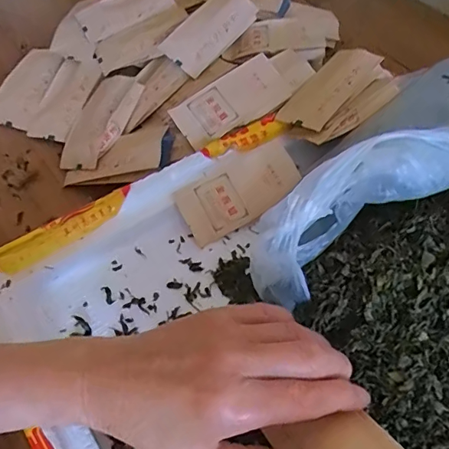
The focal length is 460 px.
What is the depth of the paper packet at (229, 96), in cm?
43.6
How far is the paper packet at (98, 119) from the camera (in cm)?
45.9
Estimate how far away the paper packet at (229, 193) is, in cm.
40.4
